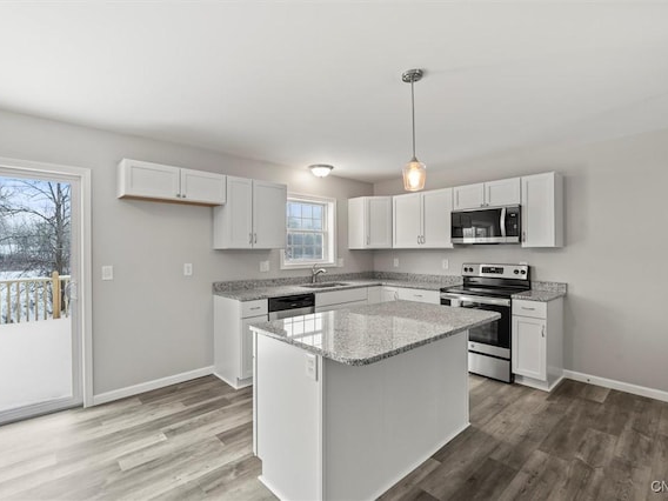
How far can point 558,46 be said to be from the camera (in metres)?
1.97

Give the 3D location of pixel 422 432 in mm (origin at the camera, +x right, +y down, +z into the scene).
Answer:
(570, 1173, 2308)

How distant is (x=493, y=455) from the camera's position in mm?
2378

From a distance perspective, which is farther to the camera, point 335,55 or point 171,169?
point 171,169

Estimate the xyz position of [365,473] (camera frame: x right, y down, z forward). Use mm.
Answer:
(165, 1201, 1915)

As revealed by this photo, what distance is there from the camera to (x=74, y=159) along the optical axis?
118 inches

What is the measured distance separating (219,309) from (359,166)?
2489 millimetres

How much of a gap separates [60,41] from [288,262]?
3.24 meters

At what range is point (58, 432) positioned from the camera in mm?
2596

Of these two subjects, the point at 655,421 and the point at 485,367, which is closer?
the point at 655,421

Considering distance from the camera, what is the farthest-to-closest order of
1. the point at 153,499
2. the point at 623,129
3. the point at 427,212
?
the point at 427,212 → the point at 623,129 → the point at 153,499

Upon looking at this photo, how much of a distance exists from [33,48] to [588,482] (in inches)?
156

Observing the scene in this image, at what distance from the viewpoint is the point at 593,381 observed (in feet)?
12.0

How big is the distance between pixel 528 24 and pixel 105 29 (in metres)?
2.10

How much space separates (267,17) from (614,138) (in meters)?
3.55

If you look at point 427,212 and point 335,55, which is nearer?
point 335,55

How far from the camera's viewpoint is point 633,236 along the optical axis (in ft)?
11.3

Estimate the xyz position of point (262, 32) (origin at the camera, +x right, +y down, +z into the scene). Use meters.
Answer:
(-0.37, -1.11, 1.79)

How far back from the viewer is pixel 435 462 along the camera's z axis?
230 centimetres

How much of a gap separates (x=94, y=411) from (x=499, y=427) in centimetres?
331

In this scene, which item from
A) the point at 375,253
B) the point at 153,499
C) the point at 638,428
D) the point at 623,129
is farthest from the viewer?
the point at 375,253

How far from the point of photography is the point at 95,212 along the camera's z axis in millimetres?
3085

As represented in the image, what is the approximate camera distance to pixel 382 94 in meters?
2.53
